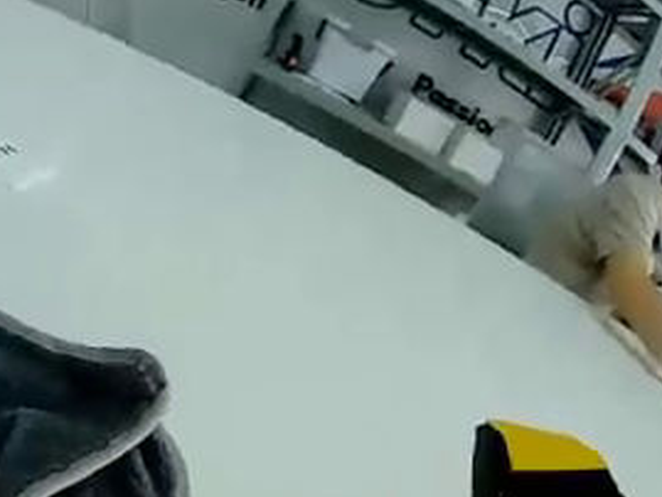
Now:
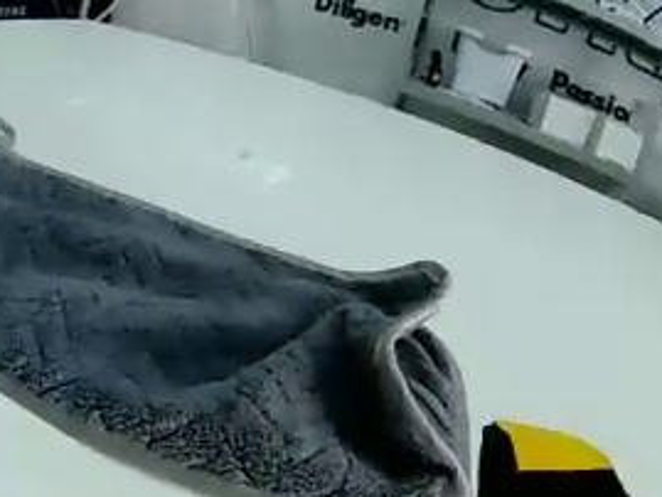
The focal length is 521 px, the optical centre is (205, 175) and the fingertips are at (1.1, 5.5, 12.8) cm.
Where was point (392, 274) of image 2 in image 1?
[110, 356]
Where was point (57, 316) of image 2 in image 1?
out of view
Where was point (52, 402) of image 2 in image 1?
out of view
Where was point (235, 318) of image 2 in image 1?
out of view
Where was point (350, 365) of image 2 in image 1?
out of view
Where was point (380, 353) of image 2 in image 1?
out of view
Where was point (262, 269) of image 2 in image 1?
out of view
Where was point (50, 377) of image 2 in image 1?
out of view
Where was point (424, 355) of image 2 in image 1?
[142, 473]
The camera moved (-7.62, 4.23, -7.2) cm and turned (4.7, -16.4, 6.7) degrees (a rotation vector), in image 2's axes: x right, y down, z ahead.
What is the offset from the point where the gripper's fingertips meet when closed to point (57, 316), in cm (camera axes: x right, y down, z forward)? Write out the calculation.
Same point in image 1: out of view, so can't triangulate
Depth ≈ 21.0 cm
Right of the camera ≈ -6.3 cm
Down from the camera ≈ 6.0 cm
Offset = (right, down, depth) − fingertips = (-6.3, 6.0, 21.0) − (1.1, 5.5, 12.8) = (-7.4, 0.5, 8.2) cm
Would closing now pinch that exact spot? no
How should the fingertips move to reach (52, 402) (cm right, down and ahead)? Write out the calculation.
Same point in image 1: out of view, so can't triangulate
Depth ≈ 17.9 cm
Right of the camera ≈ -5.8 cm
Down from the camera ≈ 8.6 cm
Offset = (right, down, depth) − fingertips = (-5.8, 8.6, 17.9) − (1.1, 5.5, 12.8) = (-6.9, 3.1, 5.1) cm
Would closing now pinch that exact spot? no
